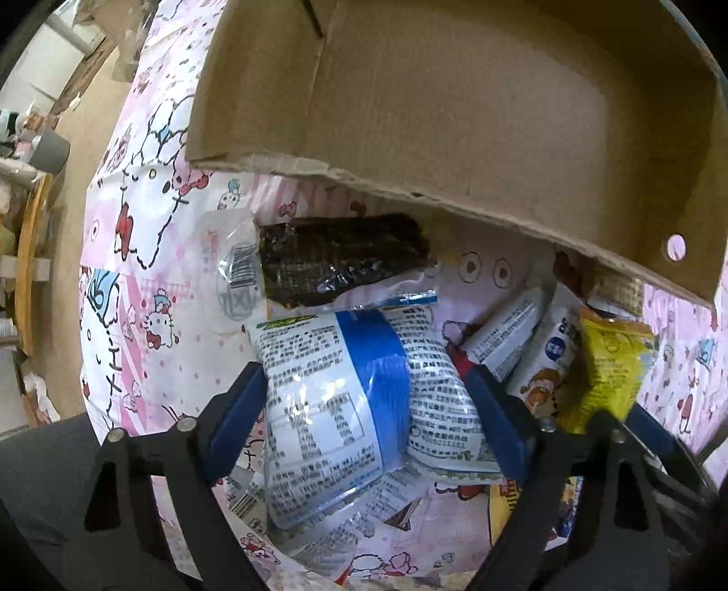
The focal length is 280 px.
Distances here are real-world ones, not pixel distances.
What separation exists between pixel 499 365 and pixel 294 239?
13.3cm

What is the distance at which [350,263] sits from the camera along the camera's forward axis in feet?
0.487

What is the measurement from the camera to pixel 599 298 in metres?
0.153

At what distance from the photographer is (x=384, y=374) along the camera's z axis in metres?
0.089

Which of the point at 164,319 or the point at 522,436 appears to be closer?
the point at 522,436

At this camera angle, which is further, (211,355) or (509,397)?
(211,355)

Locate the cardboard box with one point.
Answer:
(455,105)

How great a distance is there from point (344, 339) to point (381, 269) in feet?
0.207

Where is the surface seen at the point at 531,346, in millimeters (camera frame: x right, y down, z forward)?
(96, 32, 140)

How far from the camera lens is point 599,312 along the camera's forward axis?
149mm

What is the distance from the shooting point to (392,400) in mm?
88

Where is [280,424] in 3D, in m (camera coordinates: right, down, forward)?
(-0.028, 0.044, 0.082)

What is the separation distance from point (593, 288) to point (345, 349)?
18.2cm

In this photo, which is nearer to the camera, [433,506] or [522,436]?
[522,436]

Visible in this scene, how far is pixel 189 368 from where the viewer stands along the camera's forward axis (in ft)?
0.475

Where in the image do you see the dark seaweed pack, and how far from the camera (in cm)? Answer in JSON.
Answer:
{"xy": [341, 258], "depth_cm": 14.8}

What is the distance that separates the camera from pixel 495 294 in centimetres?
15.8

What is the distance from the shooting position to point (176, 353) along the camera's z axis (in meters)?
0.145

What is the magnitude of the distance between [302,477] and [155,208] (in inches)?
7.36
